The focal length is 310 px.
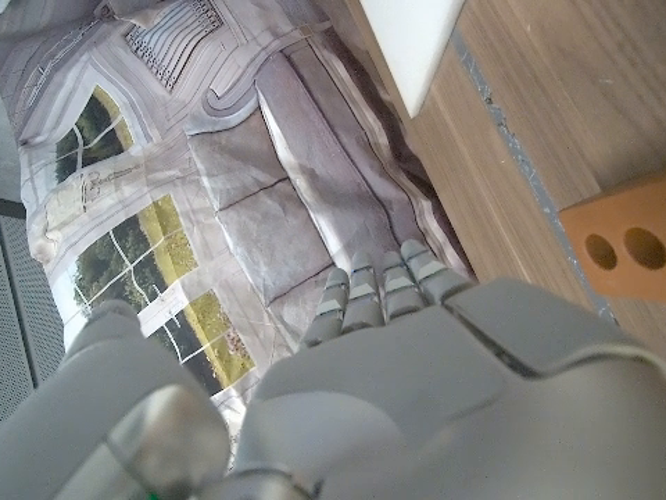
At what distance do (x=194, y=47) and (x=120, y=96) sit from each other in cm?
22.0

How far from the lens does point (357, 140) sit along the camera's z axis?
570mm

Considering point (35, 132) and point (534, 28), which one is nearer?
point (534, 28)

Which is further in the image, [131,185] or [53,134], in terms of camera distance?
[53,134]

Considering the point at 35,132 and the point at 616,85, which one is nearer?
the point at 616,85

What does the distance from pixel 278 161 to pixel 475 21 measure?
40.4 cm

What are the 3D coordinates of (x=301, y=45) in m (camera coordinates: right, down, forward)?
(-0.061, -0.355, 0.590)

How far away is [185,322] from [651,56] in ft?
1.97

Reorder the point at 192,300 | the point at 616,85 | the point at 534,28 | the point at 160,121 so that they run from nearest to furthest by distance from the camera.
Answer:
1. the point at 616,85
2. the point at 534,28
3. the point at 192,300
4. the point at 160,121

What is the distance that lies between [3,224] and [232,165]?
130.5 centimetres

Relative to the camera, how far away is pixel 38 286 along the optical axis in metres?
1.24

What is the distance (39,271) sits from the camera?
4.164ft

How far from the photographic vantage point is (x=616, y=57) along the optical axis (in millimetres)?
173

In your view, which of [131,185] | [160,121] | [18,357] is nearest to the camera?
[131,185]

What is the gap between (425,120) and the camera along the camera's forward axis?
46.5 cm

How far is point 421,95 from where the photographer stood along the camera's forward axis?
424 millimetres

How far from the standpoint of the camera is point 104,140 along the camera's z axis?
2.275 ft

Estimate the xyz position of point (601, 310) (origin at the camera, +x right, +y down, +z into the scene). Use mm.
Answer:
(225, 47, 268)

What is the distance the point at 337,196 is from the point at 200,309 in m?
0.30

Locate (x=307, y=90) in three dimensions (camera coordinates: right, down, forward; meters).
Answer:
(-0.049, -0.270, 0.577)

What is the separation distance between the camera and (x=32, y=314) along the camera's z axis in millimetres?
1185

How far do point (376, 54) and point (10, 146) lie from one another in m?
1.35

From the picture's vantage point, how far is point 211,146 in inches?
24.60
